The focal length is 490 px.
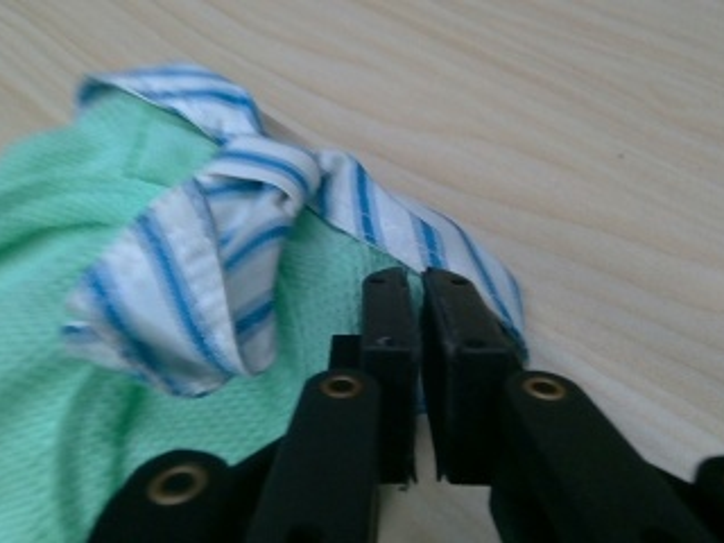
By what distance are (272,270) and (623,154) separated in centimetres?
12.1

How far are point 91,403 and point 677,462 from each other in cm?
12.9

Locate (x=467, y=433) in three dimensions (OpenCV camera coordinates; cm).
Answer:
(1.5, 2.3, 6.9)

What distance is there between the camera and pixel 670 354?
0.414ft

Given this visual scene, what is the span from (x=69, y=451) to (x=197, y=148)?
75 millimetres

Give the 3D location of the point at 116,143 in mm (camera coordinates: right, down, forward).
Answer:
(-64, -33, 127)

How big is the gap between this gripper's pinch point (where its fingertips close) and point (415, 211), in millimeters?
21

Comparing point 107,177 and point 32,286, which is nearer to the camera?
point 32,286

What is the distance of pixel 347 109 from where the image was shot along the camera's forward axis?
6.60 inches

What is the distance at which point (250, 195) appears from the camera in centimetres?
10.5

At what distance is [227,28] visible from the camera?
18.9cm

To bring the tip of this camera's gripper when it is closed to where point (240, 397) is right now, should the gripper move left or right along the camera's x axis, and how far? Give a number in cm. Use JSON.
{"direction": "left", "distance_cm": 3.3}

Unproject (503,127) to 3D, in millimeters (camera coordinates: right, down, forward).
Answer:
(47, -48, 162)

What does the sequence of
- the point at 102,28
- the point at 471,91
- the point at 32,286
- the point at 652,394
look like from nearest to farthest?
the point at 32,286
the point at 652,394
the point at 471,91
the point at 102,28

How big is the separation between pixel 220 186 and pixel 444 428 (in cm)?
6.9

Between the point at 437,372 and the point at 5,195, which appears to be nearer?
the point at 437,372

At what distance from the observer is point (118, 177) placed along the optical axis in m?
0.122

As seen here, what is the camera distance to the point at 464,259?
4.30 inches

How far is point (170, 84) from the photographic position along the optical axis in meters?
0.134

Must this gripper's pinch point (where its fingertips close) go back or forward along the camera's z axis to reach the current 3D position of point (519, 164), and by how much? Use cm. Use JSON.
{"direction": "forward", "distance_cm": 4.3}

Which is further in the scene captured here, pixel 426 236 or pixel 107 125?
pixel 107 125

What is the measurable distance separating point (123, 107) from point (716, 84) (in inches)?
7.52

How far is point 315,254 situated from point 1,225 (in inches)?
2.93

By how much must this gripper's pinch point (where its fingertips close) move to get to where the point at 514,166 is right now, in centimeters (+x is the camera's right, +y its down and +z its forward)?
(3.9, -4.0, 4.2)

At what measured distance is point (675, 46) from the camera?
0.177 meters

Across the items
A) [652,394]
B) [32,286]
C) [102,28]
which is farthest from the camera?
[102,28]

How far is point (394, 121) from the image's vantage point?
0.165m
